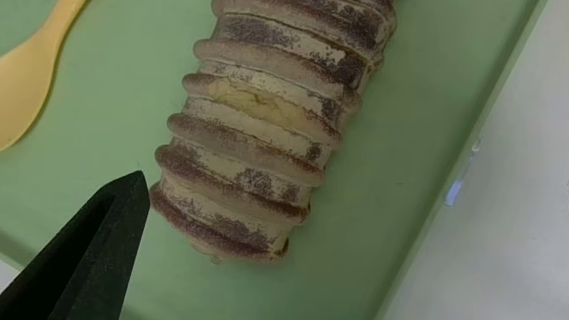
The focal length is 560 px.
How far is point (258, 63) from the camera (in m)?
0.198
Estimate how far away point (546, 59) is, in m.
0.228
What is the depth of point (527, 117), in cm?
22.7
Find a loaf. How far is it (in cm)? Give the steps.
Location: (280, 90)
Opposite edges: (208, 37), (359, 106)
Span in pixels = √((359 − 208)² + (106 − 37)²) = 166 px
True span ≈ 6.1 cm
Depth = focal length × true span ÷ span in pixels = 560 × 6.1 ÷ 166 = 20.6 cm
